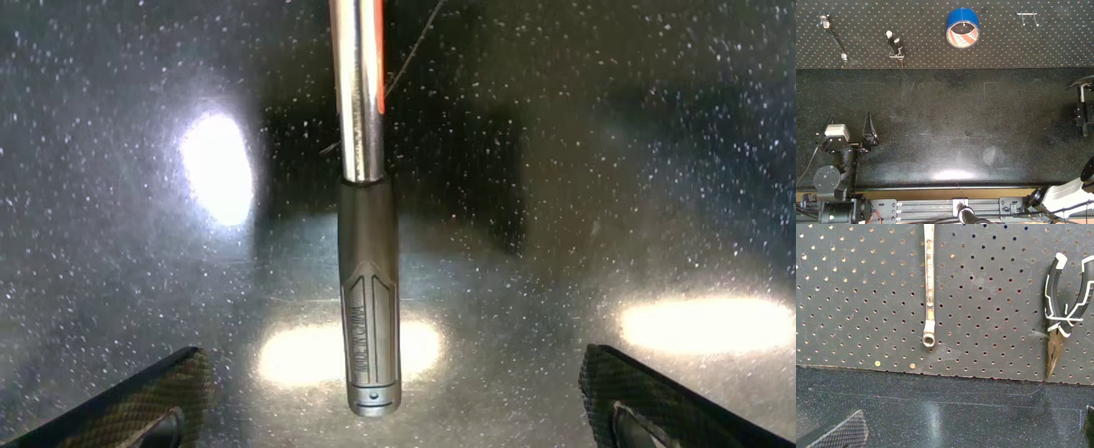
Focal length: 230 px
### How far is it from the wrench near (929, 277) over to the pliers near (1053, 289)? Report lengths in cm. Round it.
Around 16 centimeters

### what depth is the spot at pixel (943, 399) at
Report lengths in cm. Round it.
Around 30 centimeters

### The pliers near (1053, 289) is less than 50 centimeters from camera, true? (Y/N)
Y

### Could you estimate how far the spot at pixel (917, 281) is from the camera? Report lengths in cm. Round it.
Around 31 centimeters

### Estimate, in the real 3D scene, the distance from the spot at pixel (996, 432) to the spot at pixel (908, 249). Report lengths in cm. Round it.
Around 25 centimeters

